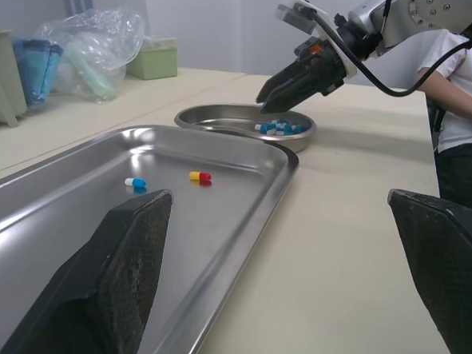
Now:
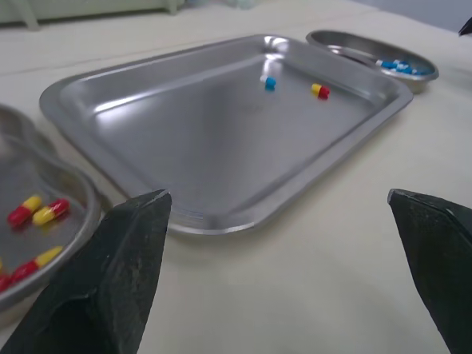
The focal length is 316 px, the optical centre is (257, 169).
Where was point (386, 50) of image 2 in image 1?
[261, 113]
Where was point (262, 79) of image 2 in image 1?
[128, 182]
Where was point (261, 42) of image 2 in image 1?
[120, 138]
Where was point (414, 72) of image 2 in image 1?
[293, 128]
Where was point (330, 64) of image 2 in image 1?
[205, 143]
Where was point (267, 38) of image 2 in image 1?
[126, 132]
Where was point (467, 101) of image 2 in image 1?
[351, 144]
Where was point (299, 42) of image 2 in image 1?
[166, 127]
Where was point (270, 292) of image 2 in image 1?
out of view
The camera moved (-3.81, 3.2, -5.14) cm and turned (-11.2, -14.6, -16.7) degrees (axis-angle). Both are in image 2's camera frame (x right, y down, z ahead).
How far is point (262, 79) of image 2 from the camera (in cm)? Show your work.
Match in image 1: (128, 182)
Lens distortion: small
Corrected for the turn = (128, 182) rotated by (11.2, 14.6, 16.7) degrees = (223, 97)
Disparity in x = 223 - 262 = -39 px
Pixels from centre = 223 - 257 = -34 px
Depth = (focal length * move right - pixels from centre * move ahead) / disparity = (316 * (-3.81) - (-34) * (-5.14)) / (-39) = (-1203.96 - 174.76) / (-39) = -1378.72 / (-39) = 35.4 cm
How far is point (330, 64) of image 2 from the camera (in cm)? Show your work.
Match in image 1: (205, 143)
Lens distortion: small
Corrected for the turn = (205, 143) rotated by (11.2, 14.6, 16.7) degrees = (304, 77)
Disparity in x = 304 - 330 = -26 px
Pixels from centre = 304 - 257 = 47 px
Depth = (focal length * move right - pixels from centre * move ahead) / disparity = (316 * (-3.81) - 47 * (-5.14)) / (-26) = (-1203.96 - (-241.58)) / (-26) = -962.38 / (-26) = 37.0 cm
